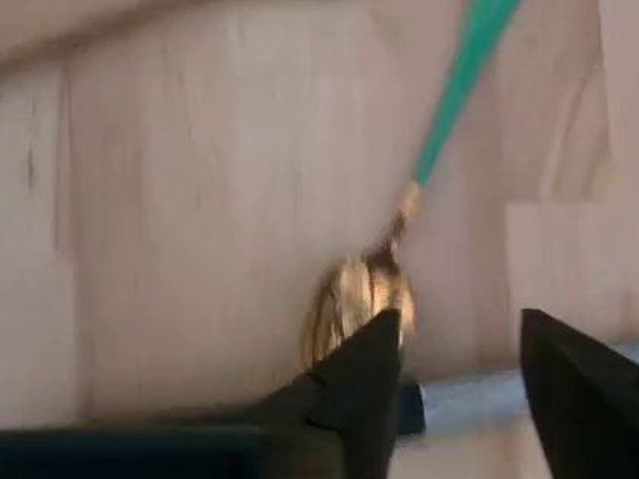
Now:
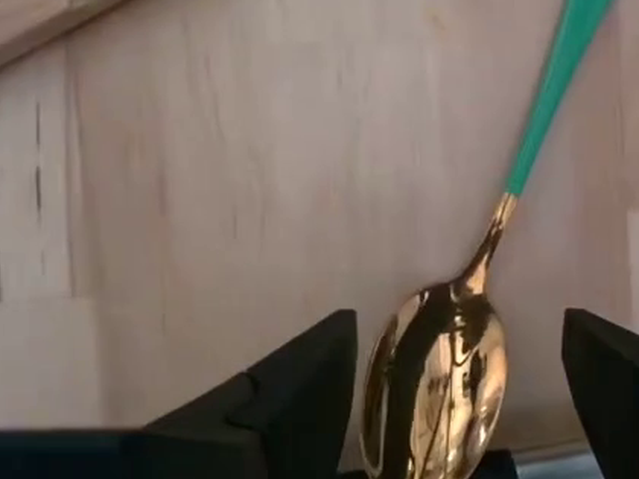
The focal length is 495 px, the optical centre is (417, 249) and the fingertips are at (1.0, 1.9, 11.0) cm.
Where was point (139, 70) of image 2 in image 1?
[122, 85]
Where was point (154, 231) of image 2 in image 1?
[130, 210]
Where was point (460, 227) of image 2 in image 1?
[376, 211]
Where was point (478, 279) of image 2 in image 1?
[393, 253]
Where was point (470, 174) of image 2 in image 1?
[385, 171]
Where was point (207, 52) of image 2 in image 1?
[181, 73]
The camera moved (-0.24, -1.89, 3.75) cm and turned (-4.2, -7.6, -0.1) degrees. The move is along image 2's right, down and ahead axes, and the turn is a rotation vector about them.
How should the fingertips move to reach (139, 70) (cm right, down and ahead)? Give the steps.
Same point in image 1: (122, 85)
Lens distortion: small
Corrected for the turn = (122, 85) rotated by (4.2, 7.6, 0.1) degrees = (199, 56)
Disparity in x = 199 - 139 = 60 px
Pixels from centre = 199 - 417 = -218 px
Depth = (focal length × move right - pixels from centre × move ahead) / disparity = (495 × (-0.24) - (-218) × 3.75) / 60 = (-118.8 - (-817.5)) / 60 = 698.7 / 60 = 11.6 cm
Right of the camera = (x - centre x) × depth / focal length = (139 - 417) × 11.6 / 495 = -6.5 cm
Down from the camera = (y - centre y) × depth / focal length = (70 - 249) × 11.6 / 495 = -4.2 cm
From the fingertips = (right, down, depth) - fingertips = (-6.5, -4.2, 11.6) - (1.0, 1.9, 11.0) = (-7.5, -6.1, 0.6) cm
Is that point where the fingertips would close? no
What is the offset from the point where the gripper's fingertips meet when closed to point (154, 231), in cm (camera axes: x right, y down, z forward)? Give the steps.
Same point in image 1: (130, 210)
Lens distortion: small
Corrected for the turn = (130, 210) rotated by (4.2, 7.6, 0.1) degrees = (210, 176)
Disparity in x = 210 - 154 = 56 px
Pixels from centre = 210 - 417 = -207 px
Depth = (focal length × move right - pixels from centre × move ahead) / disparity = (495 × (-0.24) - (-207) × 3.75) / 56 = (-118.8 - (-776.25)) / 56 = 657.45 / 56 = 11.7 cm
Right of the camera = (x - centre x) × depth / focal length = (154 - 417) × 11.7 / 495 = -6.2 cm
Down from the camera = (y - centre y) × depth / focal length = (231 - 249) × 11.7 / 495 = -0.4 cm
From the fingertips = (right, down, depth) - fingertips = (-6.2, -0.4, 11.7) - (1.0, 1.9, 11.0) = (-7.2, -2.3, 0.7) cm
Is that point where the fingertips would close? no
